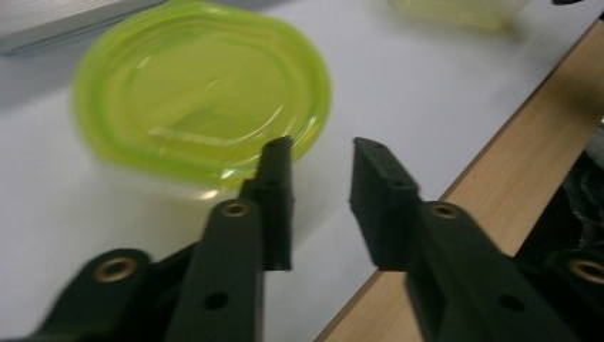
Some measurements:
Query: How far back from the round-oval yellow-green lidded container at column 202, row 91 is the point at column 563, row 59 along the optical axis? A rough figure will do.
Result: approx. 16 cm
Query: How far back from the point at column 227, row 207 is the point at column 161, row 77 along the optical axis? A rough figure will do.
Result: approx. 7 cm
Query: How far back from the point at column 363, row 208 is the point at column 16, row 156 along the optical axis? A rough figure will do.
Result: approx. 7 cm
